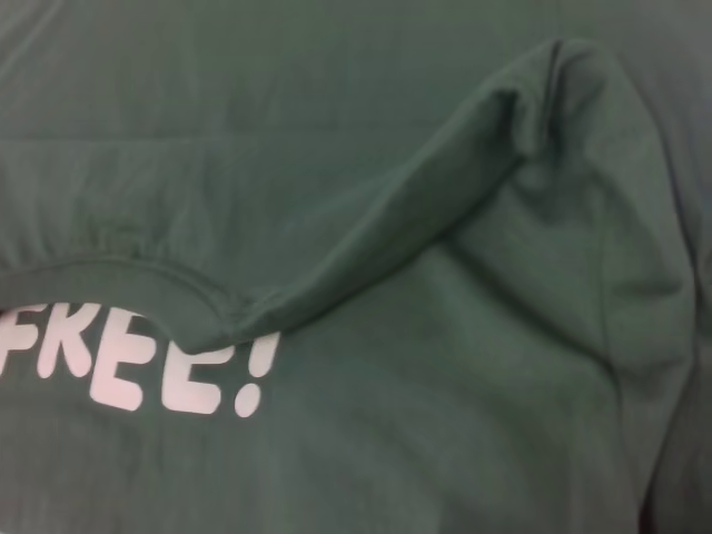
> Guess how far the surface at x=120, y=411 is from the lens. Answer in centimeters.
29.7 cm.
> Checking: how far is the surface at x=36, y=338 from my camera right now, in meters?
0.333 m.
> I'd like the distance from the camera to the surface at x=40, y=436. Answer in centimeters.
31.2 cm.
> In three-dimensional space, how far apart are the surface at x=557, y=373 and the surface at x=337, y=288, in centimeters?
9.0 cm.
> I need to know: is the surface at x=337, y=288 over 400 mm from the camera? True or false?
False.
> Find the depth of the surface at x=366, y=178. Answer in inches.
10.9 in.
